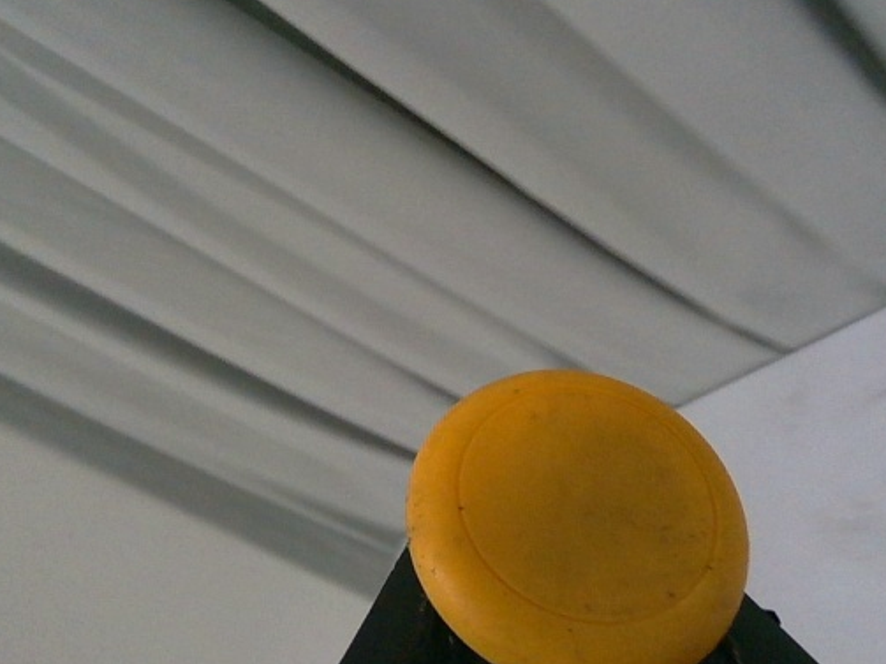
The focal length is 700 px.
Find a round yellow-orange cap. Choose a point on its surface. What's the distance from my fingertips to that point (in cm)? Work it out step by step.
Where the fingertips would meet: at (514, 534), depth ≈ 10.0 cm
Round yellow-orange cap: at (576, 531), depth ≈ 7.1 cm
Forward = object depth - fingertip depth = 7.1 - 10.0 = -2.9 cm
Right of the fingertips ≈ 0.4 cm
Down from the fingertips ≈ -0.7 cm
Straight-line distance = √(forward² + right² + down²) = √((-2.9)² + 0.4² + (-0.7)²) = 3.0 cm
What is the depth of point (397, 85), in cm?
35.6
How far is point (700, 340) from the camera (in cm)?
49.7
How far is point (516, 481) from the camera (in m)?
0.073
